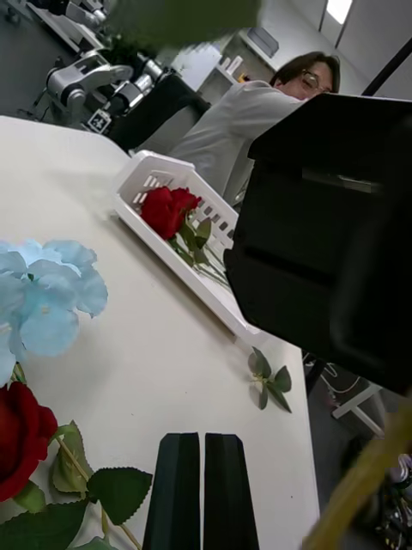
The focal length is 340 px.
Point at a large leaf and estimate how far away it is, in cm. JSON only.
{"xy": [120, 493], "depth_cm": 19.9}
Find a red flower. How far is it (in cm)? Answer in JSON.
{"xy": [163, 210], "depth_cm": 56.9}
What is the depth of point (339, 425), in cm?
244.2
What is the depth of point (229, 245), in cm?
76.9
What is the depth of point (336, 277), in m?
0.089
